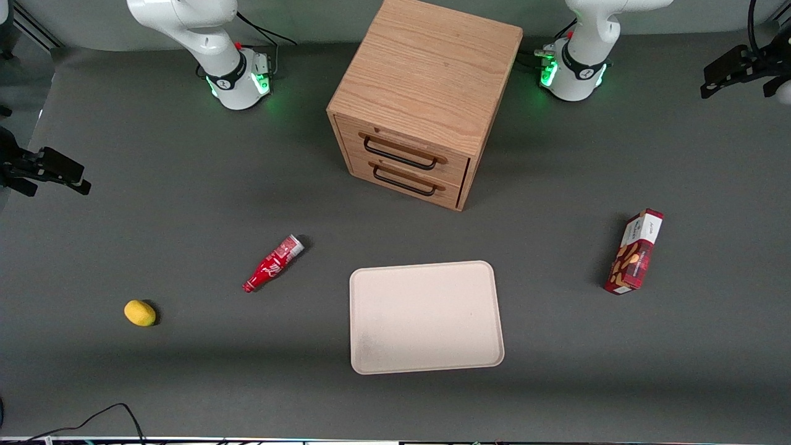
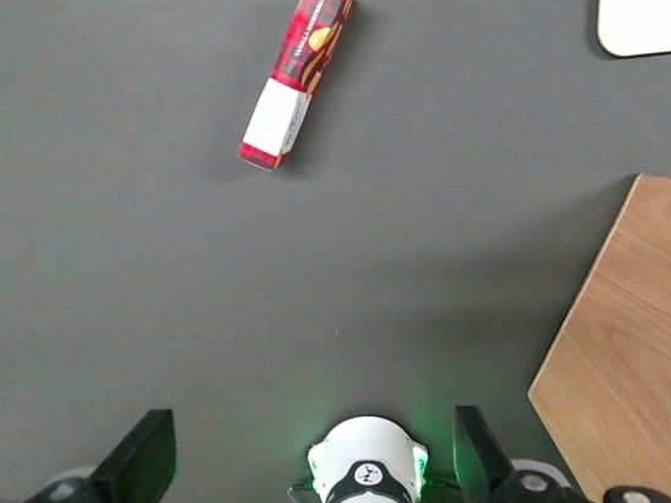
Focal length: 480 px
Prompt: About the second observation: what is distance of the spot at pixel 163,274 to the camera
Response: 67.9 cm.

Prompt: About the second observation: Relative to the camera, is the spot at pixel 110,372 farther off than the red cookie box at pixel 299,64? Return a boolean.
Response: True

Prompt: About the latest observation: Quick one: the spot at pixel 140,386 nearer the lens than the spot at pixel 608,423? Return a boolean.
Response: False

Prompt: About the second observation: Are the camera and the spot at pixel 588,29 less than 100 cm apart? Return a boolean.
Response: True

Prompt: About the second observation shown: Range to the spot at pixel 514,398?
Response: 70.9 cm.

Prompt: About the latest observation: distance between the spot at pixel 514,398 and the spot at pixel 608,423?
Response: 20.2 cm.

